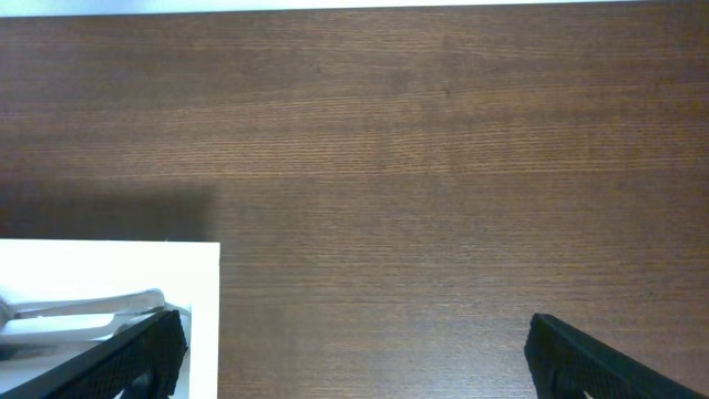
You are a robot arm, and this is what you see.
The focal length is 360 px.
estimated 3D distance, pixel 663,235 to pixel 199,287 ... 14 in.
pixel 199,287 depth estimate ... 10 in.
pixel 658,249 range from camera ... 11 in.
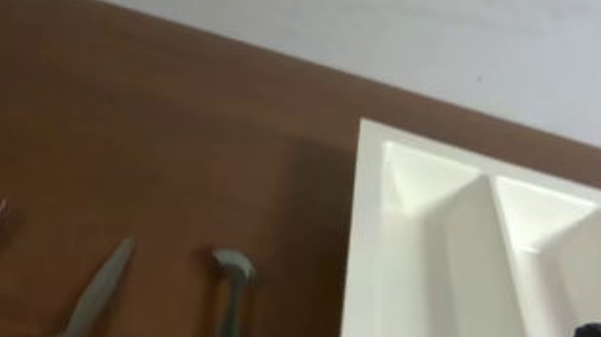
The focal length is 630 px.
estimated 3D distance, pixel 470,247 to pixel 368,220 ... 4 in.
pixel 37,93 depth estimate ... 18 in.
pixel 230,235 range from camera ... 15 in.
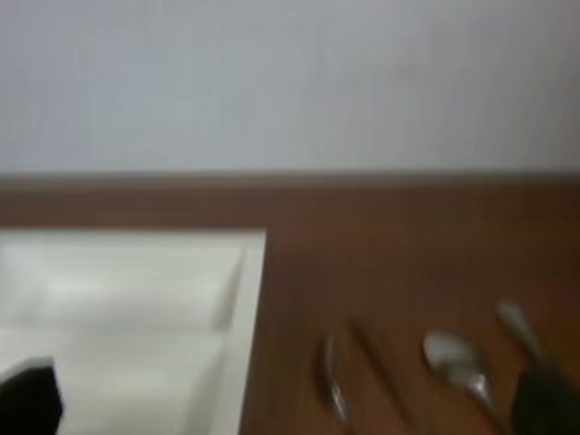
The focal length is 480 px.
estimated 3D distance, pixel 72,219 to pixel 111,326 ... 8 in.
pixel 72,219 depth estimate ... 22 in.
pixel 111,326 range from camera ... 17 in.
